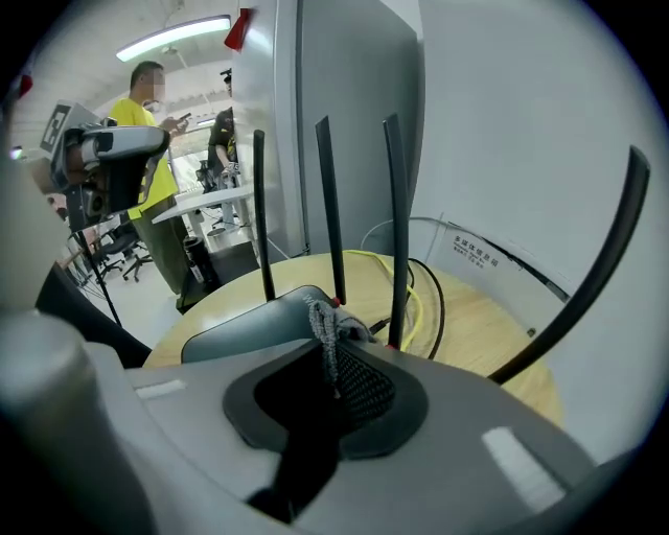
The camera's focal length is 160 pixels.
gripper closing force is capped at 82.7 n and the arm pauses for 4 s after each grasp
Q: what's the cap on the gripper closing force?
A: 82.7 n
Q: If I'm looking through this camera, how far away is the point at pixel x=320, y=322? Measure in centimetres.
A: Roughly 10.5 centimeters.
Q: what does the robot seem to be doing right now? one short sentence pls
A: it seems to be handling a grey woven cord or cloth over the table with the router.
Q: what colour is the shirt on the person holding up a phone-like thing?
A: bright yellow
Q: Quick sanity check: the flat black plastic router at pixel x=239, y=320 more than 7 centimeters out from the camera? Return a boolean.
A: True
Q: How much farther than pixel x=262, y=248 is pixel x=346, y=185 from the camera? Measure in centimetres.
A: It's 22.9 centimeters farther away.
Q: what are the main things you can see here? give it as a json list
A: ["router with antennas", "round wooden table", "gripper", "grey woven cord or cloth", "cables", "grey cabinet", "people", "office chair", "ceiling light"]
